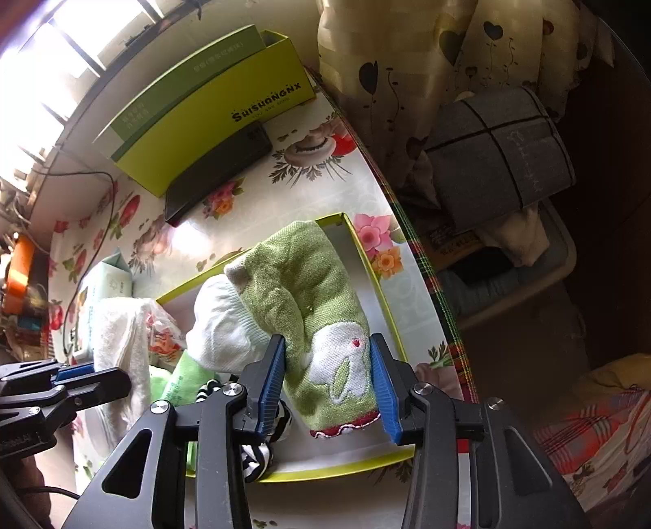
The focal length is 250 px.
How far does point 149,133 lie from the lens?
0.710 feet

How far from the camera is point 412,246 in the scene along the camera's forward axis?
6.55 inches

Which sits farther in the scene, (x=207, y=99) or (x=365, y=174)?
(x=207, y=99)

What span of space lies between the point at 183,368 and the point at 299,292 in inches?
4.78

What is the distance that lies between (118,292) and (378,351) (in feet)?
1.005

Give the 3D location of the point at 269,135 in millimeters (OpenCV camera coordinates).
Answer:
(-69, -173, 267)

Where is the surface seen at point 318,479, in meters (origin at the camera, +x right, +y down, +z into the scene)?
(-0.004, 0.116, 0.109)

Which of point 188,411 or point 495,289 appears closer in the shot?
point 188,411

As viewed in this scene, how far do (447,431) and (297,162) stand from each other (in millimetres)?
248

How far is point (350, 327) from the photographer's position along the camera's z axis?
4.55 inches

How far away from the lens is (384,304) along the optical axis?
13.8 cm

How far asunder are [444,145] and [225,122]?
0.350 metres

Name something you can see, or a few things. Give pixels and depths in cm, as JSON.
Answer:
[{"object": "white sock", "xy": [223, 329], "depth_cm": 15.2}, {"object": "white rabbit", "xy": [332, 354], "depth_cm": 10.9}, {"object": "grey cushion", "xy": [496, 158], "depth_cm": 32.6}, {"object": "shallow yellow-green box", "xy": [386, 309], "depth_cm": 13.7}]

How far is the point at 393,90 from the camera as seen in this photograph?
267 mm

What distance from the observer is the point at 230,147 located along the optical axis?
0.876ft

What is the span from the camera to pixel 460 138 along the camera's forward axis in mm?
343

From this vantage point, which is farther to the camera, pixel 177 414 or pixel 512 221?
pixel 512 221

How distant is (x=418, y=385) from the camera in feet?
0.260
